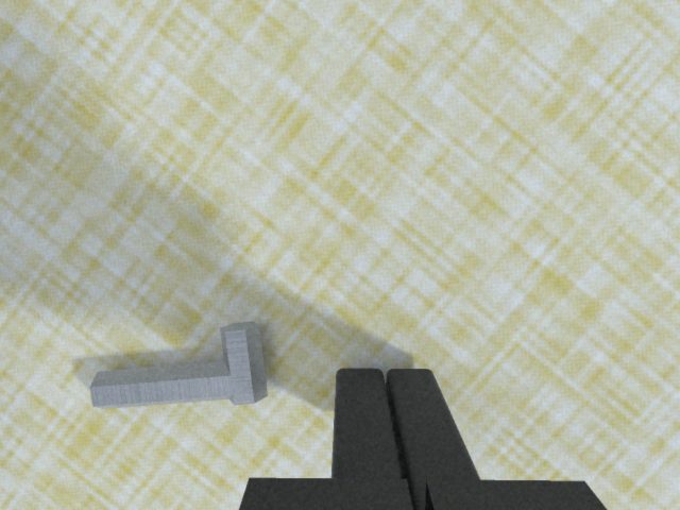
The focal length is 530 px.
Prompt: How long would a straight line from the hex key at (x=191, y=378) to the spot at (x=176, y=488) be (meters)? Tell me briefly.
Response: I get 0.036 meters.

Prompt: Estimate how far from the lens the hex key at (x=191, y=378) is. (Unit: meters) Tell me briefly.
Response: That's 0.130 meters.

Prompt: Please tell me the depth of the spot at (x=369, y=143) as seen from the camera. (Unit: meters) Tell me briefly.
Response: About 0.129 meters from the camera.

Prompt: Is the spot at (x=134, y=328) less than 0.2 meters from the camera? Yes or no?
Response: Yes.

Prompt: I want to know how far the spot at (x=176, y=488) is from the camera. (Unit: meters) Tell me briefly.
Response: About 0.143 meters.

